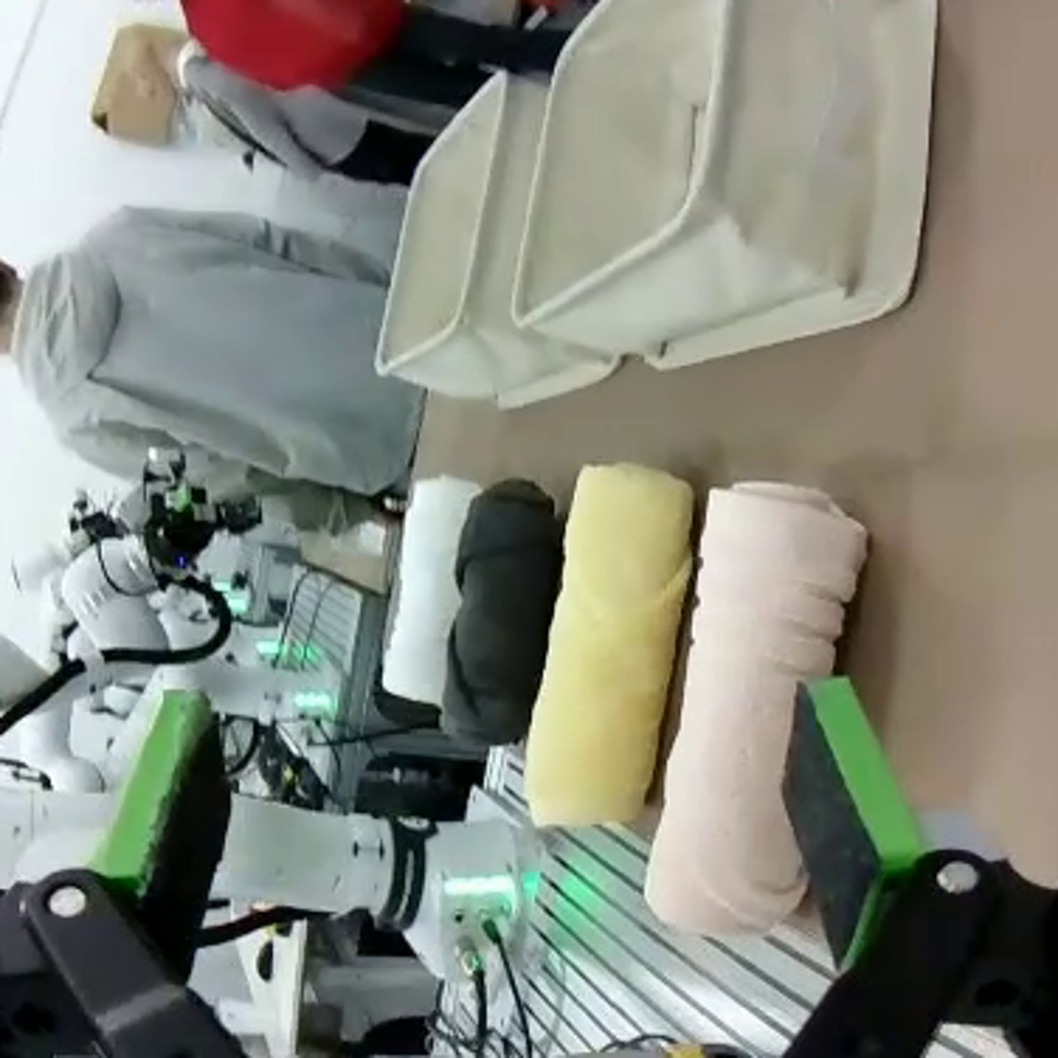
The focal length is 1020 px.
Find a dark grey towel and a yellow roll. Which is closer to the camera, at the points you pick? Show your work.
Dark grey towel: at (507, 564), depth: about 78.9 cm
Yellow roll: at (614, 640), depth: about 59.5 cm
Comparison: 59.5 < 78.9
Closer: yellow roll
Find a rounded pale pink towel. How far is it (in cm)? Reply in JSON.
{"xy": [783, 555], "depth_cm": 45.7}
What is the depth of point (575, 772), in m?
0.588
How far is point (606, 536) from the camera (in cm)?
61.5
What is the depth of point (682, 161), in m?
0.731
